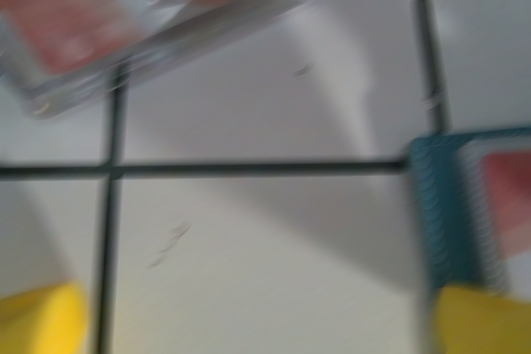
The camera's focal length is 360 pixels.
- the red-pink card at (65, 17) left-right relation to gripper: Left
